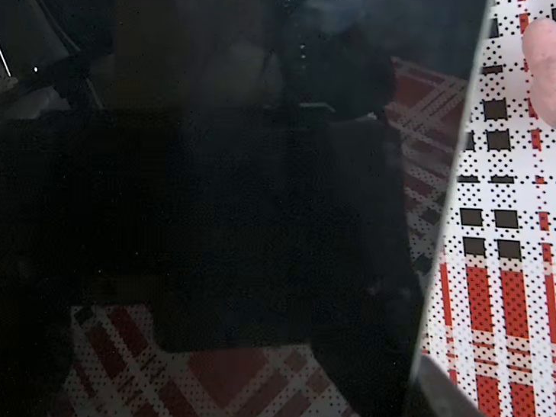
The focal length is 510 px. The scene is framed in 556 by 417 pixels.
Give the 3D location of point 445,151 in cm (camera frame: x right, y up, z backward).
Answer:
(2.4, 0.9, -8.1)

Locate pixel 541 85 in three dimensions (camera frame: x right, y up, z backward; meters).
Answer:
(0.209, 0.097, -0.447)

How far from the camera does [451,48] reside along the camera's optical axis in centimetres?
7.4

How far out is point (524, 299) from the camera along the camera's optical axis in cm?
61.0

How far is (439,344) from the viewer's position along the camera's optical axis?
668 millimetres

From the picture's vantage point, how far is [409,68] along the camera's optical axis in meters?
0.075

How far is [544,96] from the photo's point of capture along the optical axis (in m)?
0.447

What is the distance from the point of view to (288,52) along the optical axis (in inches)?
2.82

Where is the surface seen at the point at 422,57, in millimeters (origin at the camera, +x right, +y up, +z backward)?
(20, 20, -75)

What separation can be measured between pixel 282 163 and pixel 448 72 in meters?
0.026

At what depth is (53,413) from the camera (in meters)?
0.090

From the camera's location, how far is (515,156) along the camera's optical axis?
576 millimetres

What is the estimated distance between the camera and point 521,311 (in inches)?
24.19
